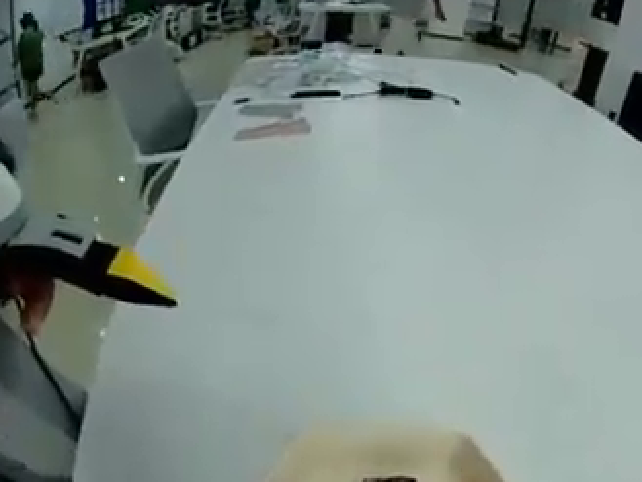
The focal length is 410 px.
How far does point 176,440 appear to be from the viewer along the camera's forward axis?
29.4cm

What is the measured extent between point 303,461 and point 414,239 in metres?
0.31

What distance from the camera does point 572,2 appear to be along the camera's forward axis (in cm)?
446.6

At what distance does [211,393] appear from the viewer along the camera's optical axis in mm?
329

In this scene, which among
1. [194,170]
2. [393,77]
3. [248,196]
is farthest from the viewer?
[393,77]

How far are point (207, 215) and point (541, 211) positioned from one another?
1.587 feet

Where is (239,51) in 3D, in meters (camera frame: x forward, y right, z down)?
(5.743, -1.377, -2.878)

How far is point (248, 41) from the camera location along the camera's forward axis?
19.920ft

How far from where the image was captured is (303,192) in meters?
0.59

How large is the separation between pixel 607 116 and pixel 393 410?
10.311 ft

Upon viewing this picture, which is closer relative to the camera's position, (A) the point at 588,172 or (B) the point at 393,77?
(A) the point at 588,172

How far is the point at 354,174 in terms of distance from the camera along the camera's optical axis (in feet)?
2.10

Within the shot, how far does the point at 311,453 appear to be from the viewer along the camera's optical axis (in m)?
0.26

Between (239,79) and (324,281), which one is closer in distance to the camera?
(324,281)

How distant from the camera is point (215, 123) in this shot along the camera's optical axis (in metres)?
0.87

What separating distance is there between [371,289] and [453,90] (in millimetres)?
908

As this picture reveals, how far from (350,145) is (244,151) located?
7.38 inches

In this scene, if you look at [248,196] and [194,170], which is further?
[194,170]

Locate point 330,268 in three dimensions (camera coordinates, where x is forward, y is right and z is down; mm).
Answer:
(455, 11, 30)

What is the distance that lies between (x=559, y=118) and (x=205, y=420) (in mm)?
1148

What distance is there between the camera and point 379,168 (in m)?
0.66

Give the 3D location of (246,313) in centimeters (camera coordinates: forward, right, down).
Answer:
(40.5, -7.5, 6.8)

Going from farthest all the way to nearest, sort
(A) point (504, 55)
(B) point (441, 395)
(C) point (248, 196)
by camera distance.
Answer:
(A) point (504, 55)
(C) point (248, 196)
(B) point (441, 395)
